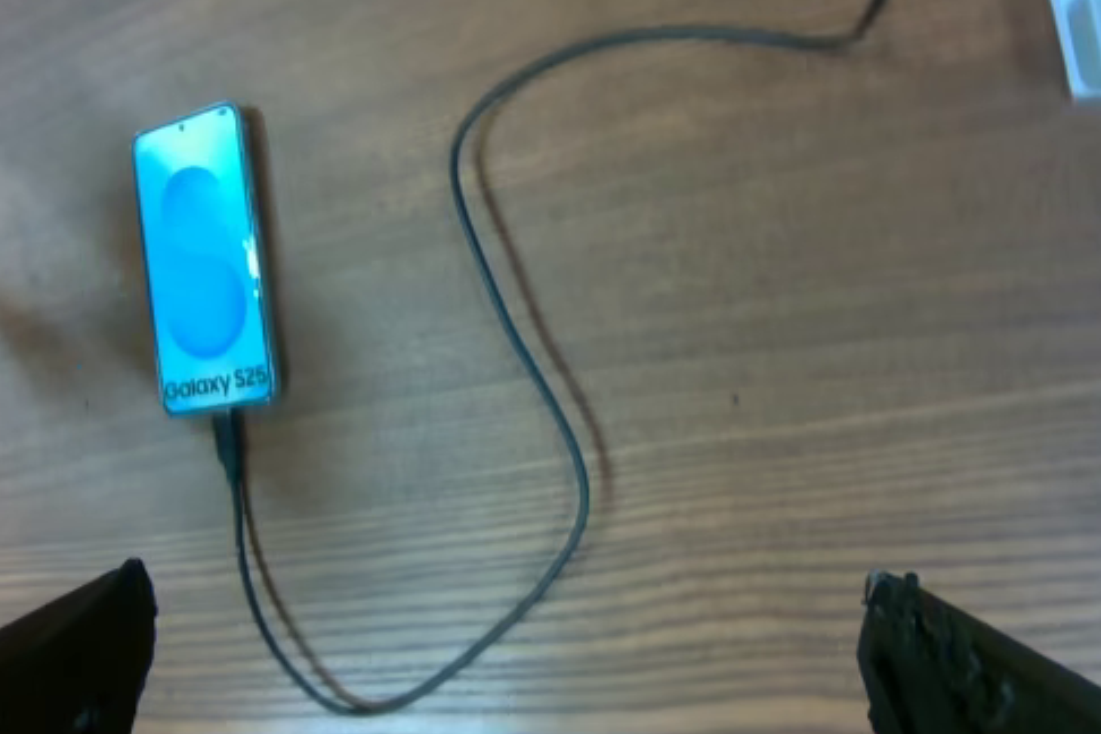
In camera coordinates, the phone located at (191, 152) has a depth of 36.3 centimetres.
